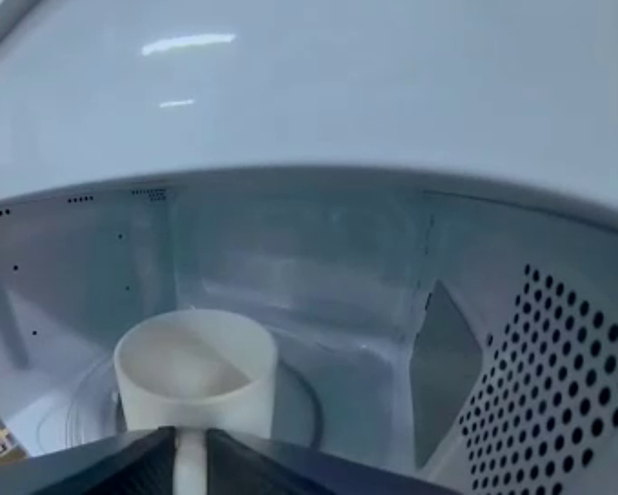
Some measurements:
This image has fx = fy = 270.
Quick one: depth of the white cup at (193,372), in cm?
Around 12.7 cm.
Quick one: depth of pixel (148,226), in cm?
Around 29.5 cm.
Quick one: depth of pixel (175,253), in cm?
Around 33.4 cm.
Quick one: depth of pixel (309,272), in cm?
Around 32.0 cm.
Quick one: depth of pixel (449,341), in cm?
Around 15.1 cm.
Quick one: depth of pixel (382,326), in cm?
Around 30.1 cm.
